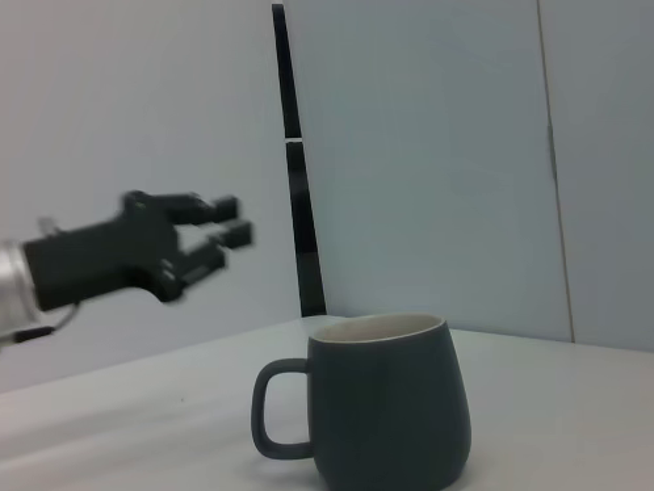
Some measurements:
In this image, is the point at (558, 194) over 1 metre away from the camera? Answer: No.
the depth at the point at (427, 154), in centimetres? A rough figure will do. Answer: Approx. 83 centimetres.
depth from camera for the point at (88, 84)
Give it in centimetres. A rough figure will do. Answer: Approx. 85 centimetres.
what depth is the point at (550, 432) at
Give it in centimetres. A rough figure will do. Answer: Approx. 50 centimetres.
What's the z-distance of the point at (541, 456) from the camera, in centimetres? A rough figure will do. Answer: Approx. 46 centimetres.
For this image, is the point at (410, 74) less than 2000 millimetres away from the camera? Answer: Yes.
